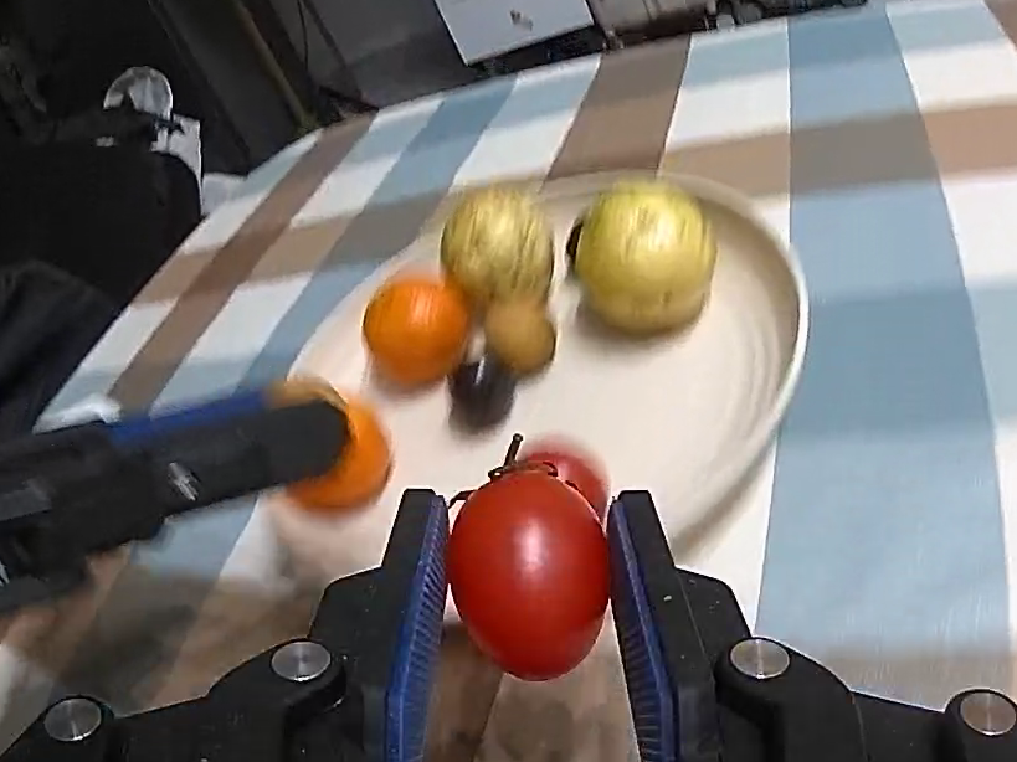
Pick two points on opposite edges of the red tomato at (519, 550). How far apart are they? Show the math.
Real span: about 3.3 cm
Edge pixels: (484, 485), (579, 660)
Apparent span = sqrt((579 - 484)^2 + (660 - 485)^2) = 199 px
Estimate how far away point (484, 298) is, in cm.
29.8
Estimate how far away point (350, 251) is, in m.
0.444
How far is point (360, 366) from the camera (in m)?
0.323
